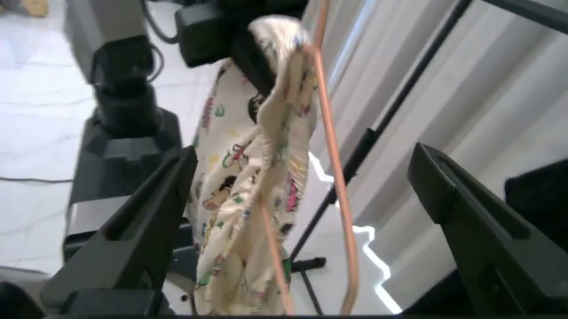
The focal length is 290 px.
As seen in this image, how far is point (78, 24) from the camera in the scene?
1.166 ft

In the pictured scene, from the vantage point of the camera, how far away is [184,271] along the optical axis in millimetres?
357

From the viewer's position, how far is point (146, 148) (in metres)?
0.452

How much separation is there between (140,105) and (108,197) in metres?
0.145

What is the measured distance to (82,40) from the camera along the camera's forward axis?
1.198 feet

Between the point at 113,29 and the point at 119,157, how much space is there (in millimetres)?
180

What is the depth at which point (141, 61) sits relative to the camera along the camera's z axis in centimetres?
40.3

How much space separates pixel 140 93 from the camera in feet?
1.428

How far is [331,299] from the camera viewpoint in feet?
3.791

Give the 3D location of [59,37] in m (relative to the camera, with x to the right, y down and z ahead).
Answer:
(-1.628, -0.884, 2.062)

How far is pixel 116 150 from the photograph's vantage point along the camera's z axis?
43.5cm

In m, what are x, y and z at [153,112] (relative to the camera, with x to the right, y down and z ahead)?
(-0.209, -0.075, 0.465)

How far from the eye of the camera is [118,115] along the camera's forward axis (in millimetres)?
427

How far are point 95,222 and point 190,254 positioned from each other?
4.78 inches

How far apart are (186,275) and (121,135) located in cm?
24.1

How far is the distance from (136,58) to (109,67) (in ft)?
0.121

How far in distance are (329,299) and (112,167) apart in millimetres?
1025

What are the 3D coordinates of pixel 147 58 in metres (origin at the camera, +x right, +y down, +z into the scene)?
(-0.192, -0.144, 0.407)
